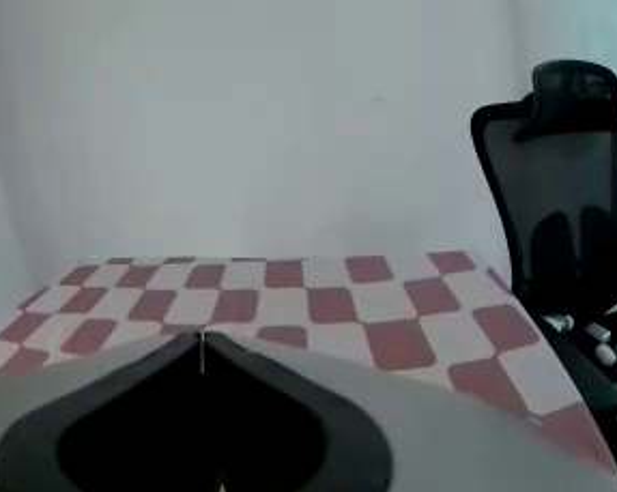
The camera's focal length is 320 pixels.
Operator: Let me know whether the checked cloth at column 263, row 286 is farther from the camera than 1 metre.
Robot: no
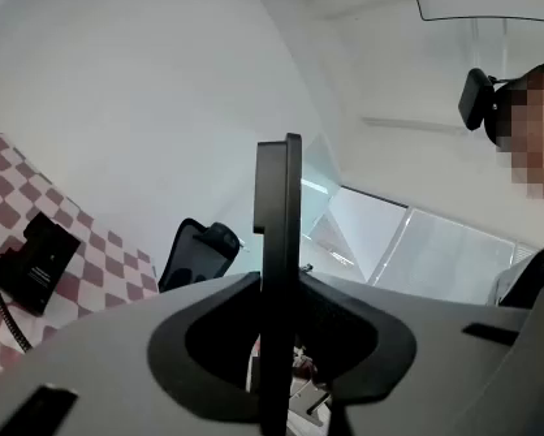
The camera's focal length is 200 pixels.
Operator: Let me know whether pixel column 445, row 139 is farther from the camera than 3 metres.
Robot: no
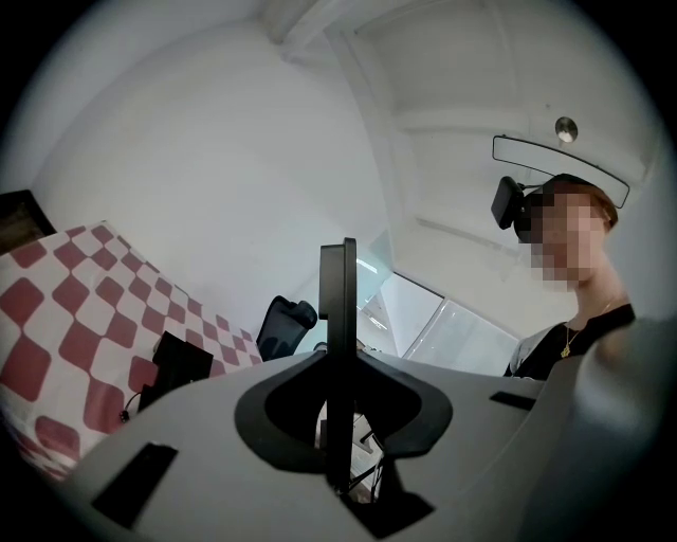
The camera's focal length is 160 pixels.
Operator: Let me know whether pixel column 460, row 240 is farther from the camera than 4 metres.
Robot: no
